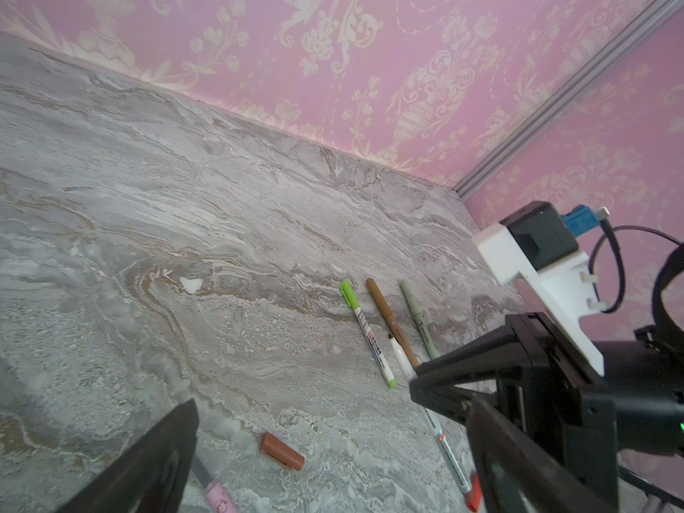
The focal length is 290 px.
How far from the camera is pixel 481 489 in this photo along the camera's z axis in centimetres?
9.0

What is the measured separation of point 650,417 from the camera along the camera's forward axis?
158 millimetres

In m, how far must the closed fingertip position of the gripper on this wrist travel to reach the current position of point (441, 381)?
0.14

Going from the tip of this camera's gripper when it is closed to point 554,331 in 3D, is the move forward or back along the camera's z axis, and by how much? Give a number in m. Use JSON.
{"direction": "forward", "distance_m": 0.102}

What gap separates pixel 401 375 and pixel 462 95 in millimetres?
582

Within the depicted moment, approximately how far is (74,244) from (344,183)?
41.8 centimetres

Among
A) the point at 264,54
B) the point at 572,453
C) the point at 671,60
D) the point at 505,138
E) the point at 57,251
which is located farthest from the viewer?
the point at 505,138

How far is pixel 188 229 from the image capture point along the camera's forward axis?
1.075 ft

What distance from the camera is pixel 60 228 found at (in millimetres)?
257

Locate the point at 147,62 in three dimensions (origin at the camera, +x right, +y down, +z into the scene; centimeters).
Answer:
(-29.7, -27.7, 42.4)

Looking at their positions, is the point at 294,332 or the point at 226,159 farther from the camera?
the point at 226,159

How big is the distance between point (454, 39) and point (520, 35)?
0.15 metres

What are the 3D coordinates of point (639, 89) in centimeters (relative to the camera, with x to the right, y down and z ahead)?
(62.3, -32.8, 62.0)

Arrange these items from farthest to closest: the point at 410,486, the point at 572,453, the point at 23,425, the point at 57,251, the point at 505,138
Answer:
the point at 505,138
the point at 410,486
the point at 57,251
the point at 23,425
the point at 572,453

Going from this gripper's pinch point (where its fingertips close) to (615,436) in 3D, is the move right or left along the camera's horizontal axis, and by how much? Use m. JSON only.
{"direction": "right", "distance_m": 0.135}

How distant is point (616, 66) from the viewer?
0.65 meters

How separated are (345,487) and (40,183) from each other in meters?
0.40

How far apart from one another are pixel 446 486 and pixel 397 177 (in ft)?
1.87

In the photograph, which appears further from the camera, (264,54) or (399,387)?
(264,54)

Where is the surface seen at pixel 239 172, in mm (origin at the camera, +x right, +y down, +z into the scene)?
(-154, -117, 423)

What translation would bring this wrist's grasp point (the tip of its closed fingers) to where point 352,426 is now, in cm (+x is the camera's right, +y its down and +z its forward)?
(1.4, 11.9, 21.3)

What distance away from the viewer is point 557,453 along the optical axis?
167 mm

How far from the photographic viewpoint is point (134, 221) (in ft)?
0.98

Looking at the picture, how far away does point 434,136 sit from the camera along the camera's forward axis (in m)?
0.71

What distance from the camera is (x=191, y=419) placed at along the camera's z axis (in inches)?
3.72

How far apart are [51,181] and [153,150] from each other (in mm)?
114
